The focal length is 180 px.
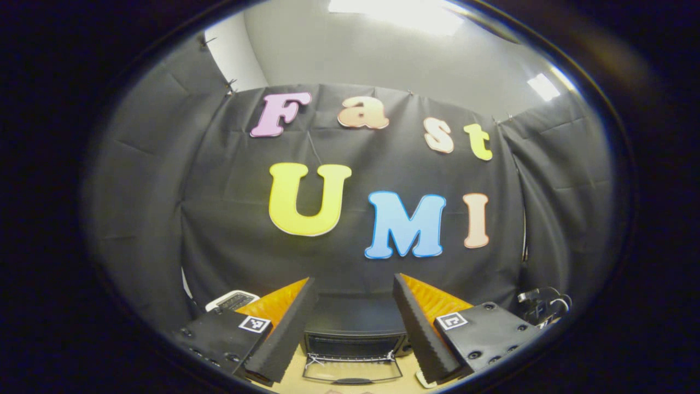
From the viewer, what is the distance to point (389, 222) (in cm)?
69.9

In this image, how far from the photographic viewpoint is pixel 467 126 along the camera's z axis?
834 millimetres

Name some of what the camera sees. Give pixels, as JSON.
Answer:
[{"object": "oven", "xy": [355, 340]}]

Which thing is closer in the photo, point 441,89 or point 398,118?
point 398,118

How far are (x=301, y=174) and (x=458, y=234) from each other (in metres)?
0.790

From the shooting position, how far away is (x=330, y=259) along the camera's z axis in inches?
26.15

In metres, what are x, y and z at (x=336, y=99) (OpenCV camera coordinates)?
(-0.069, -0.622, 0.817)

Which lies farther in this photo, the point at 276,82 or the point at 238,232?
the point at 276,82

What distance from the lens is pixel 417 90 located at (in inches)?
69.67

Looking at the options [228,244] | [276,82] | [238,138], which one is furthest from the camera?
[276,82]

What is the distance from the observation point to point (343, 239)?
0.680m

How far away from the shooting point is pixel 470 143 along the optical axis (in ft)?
2.661

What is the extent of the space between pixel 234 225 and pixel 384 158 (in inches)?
29.61

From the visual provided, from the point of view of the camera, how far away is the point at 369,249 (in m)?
0.679

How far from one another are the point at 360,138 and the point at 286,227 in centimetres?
55.6

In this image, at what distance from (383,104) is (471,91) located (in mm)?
1851

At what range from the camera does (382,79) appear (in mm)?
1720

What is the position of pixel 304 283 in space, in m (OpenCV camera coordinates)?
(-0.039, 0.083, 0.133)
